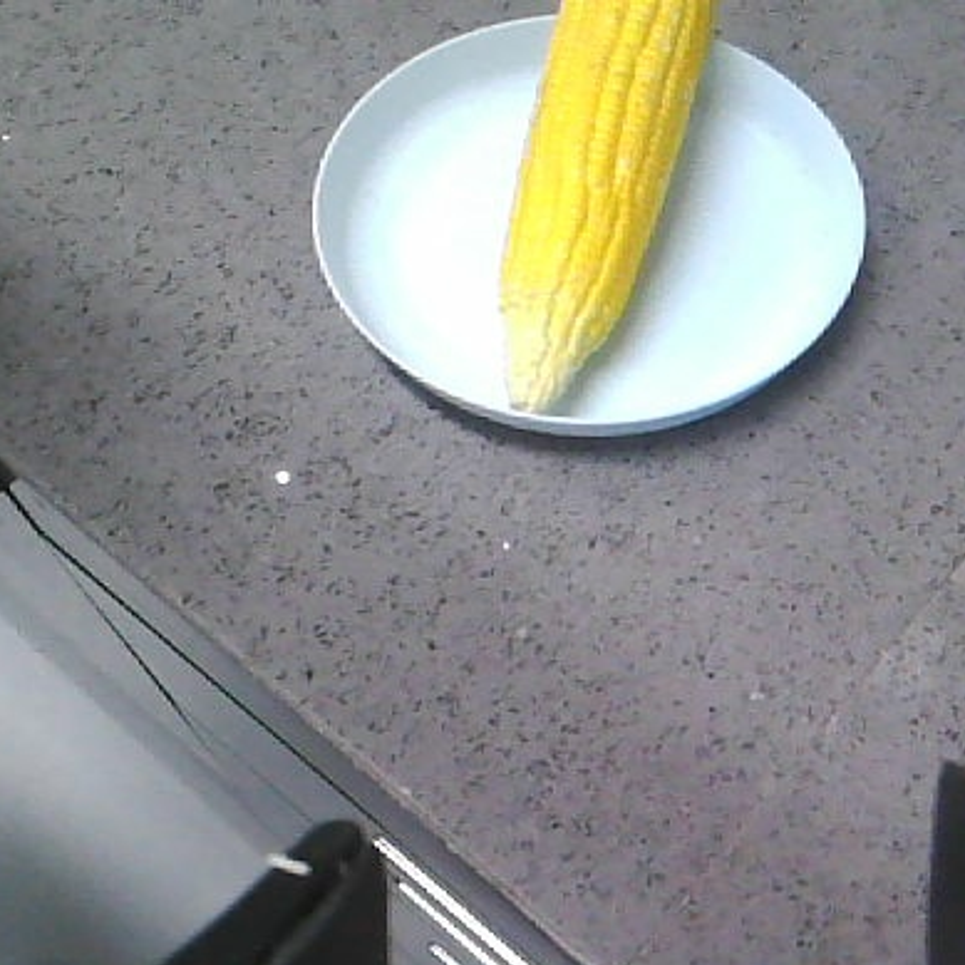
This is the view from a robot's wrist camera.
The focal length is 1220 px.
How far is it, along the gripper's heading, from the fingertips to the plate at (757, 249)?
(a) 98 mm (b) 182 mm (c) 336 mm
c
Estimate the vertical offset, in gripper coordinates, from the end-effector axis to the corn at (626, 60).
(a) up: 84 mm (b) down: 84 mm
a
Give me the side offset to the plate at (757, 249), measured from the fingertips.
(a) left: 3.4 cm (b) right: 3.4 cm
b
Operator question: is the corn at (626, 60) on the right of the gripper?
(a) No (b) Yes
a
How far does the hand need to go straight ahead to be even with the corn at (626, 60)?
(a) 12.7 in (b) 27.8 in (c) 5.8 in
a
